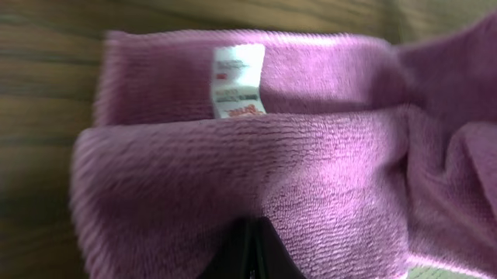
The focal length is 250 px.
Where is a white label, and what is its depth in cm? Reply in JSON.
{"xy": [238, 59], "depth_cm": 9.9}
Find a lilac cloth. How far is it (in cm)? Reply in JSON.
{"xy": [363, 165], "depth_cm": 11.3}
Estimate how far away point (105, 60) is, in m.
0.08
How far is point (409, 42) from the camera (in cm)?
16.2
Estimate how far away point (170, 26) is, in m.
0.09
